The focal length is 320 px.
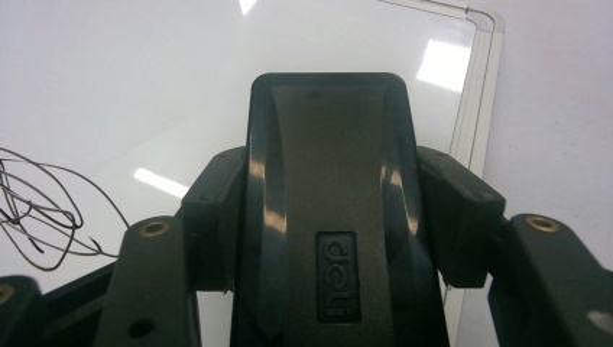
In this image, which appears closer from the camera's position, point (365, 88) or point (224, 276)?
point (224, 276)

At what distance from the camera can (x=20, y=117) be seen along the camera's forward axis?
183mm

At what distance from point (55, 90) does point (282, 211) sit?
0.198 m

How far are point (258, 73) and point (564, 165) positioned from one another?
0.184 m

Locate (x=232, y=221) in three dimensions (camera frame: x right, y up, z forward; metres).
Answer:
(-0.018, -0.012, 0.076)

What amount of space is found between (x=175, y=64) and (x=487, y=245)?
20.3 centimetres

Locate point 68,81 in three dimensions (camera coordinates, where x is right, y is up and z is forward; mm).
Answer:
(-150, 58, 197)

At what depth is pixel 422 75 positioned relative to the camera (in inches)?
7.65

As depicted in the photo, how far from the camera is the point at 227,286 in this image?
0.244ft

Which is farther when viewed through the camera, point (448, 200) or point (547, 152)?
point (547, 152)

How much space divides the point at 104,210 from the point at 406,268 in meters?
0.145

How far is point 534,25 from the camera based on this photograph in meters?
0.230

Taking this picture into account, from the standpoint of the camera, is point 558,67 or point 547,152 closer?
point 547,152

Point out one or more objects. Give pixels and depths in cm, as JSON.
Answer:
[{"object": "black eraser", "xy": [328, 217], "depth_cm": 7.7}]

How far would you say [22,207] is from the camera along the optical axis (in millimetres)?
154

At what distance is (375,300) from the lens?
6.9 cm

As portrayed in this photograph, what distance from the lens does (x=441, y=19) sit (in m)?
0.220

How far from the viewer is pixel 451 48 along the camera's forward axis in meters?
0.206
